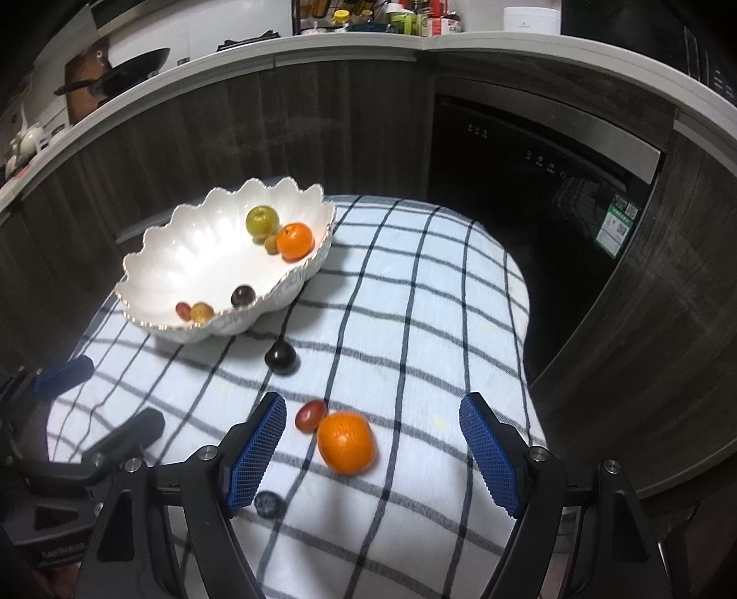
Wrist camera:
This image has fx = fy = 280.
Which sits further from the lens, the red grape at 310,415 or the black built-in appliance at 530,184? the black built-in appliance
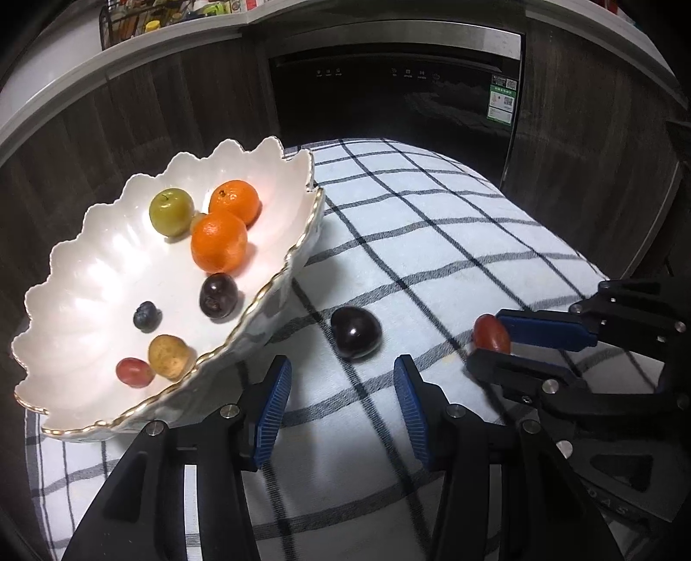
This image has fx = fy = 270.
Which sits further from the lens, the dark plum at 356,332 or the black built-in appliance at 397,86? the black built-in appliance
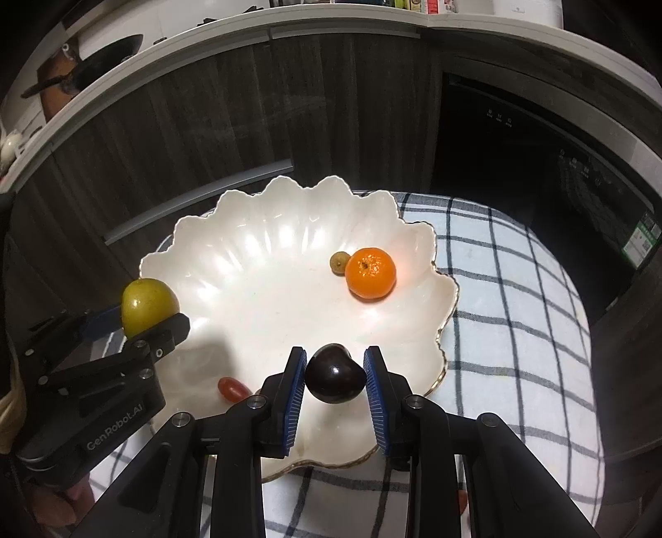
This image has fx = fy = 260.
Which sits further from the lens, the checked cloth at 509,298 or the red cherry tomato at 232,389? the checked cloth
